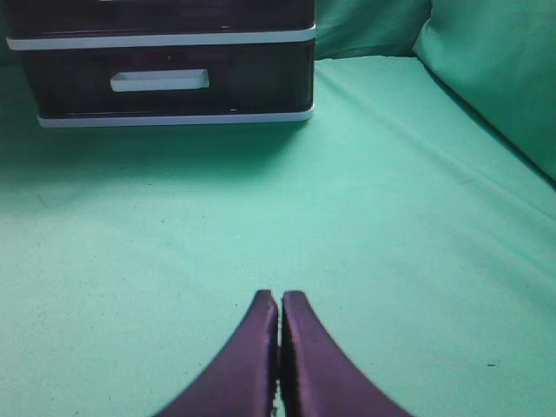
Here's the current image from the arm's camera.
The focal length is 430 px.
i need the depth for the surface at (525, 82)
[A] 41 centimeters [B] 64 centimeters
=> [A]
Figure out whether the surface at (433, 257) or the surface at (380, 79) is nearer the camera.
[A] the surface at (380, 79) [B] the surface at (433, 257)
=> [B]
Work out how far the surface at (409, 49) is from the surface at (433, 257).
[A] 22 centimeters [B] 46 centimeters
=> [B]
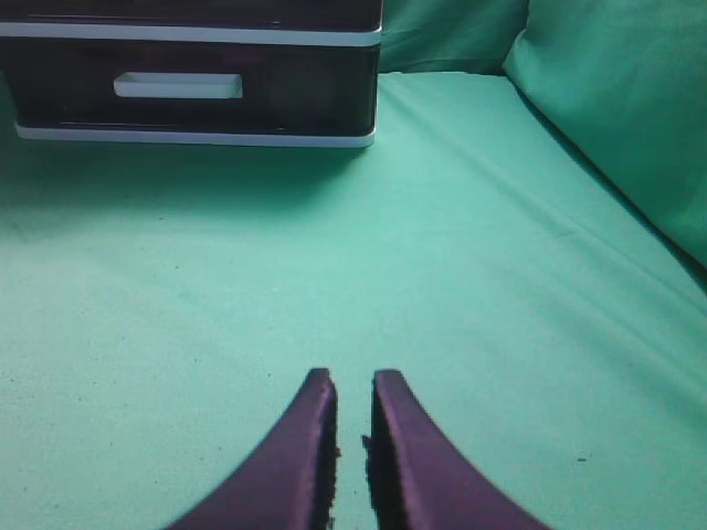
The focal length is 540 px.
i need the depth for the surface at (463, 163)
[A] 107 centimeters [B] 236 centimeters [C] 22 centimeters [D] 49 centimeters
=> [D]
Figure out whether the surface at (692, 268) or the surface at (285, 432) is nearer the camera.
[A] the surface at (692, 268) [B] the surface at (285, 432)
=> [B]
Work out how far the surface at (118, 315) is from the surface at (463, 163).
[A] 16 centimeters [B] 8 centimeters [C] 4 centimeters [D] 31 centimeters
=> [D]
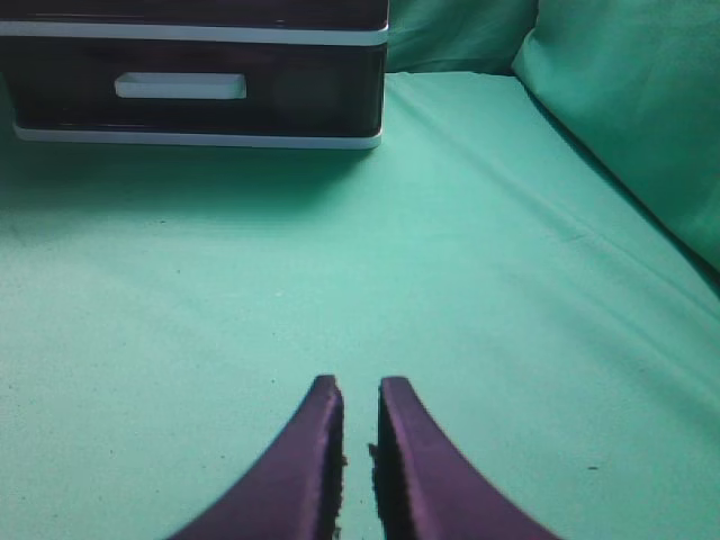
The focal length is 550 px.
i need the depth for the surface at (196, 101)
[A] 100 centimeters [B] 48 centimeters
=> [B]
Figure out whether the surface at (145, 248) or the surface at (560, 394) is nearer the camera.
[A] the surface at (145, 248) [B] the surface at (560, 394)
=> [B]
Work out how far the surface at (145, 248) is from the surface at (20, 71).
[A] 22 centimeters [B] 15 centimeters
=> [A]
